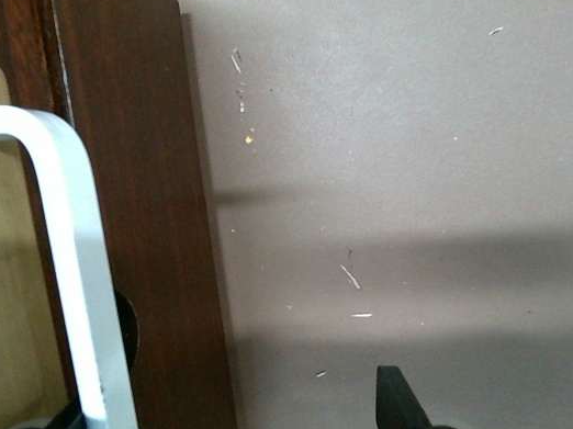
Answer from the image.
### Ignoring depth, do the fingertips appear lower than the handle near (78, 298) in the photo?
yes

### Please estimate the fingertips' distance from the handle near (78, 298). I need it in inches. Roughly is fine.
3

